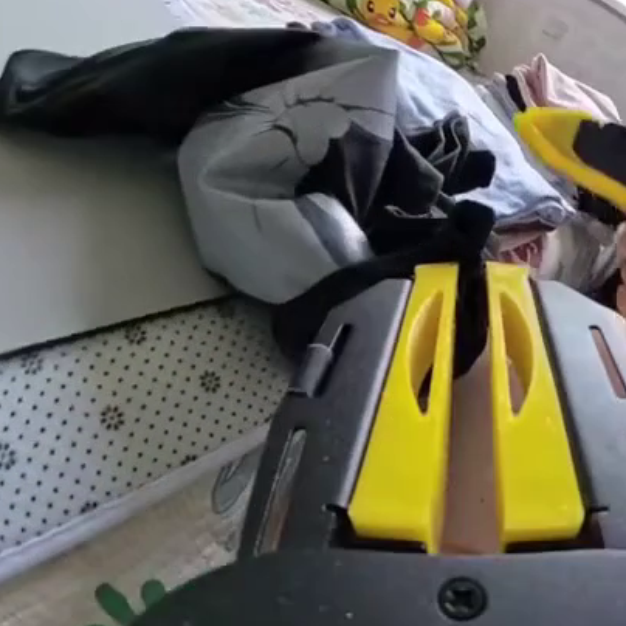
<question>Guess how far pixel (409,16) is from the lens.</question>
<answer>129.2 cm</answer>
<question>Looking at this photo, is pixel (583,244) or pixel (182,17) farther from where the picture was taken?</question>
<answer>pixel (583,244)</answer>
<question>Give me the direct distance from pixel (149,213) to pixel (583,244).</question>
<answer>84.9 cm</answer>
<question>What's the depth to pixel (358,330)?</question>
<answer>9.9 cm</answer>
<question>Estimate the distance between the camera and pixel (609,355).</question>
<answer>7.6 cm</answer>
<question>Which is at less depth: pixel (315,385) or pixel (149,213)?</question>
<answer>pixel (315,385)</answer>
